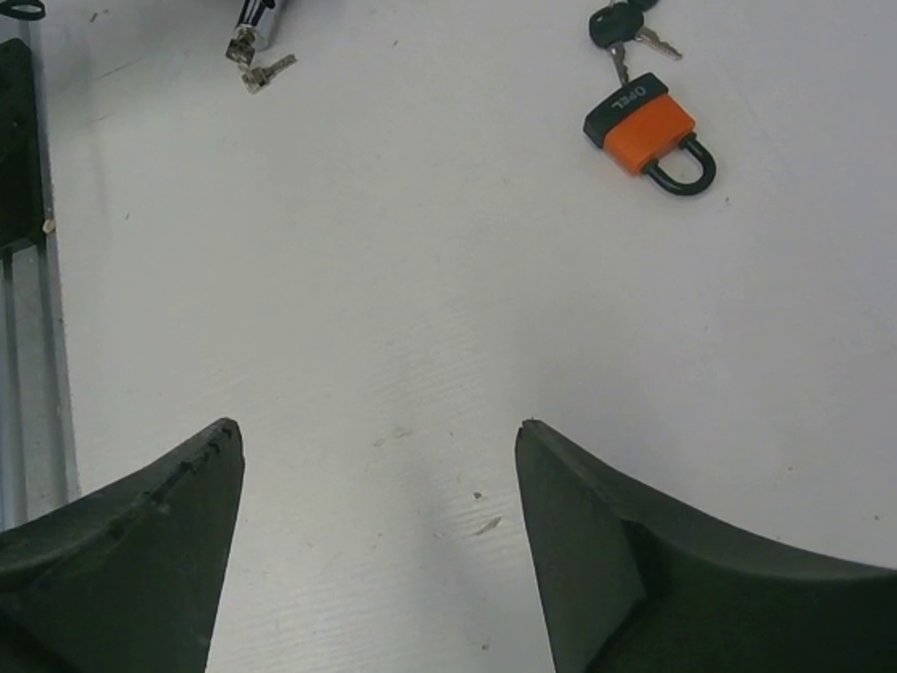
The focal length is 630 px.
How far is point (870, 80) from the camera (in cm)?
33.6
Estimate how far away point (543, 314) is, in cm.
34.2
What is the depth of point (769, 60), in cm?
35.3
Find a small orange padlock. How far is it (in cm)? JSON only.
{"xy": [638, 124], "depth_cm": 33.7}
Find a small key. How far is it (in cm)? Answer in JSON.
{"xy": [258, 76], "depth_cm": 44.0}
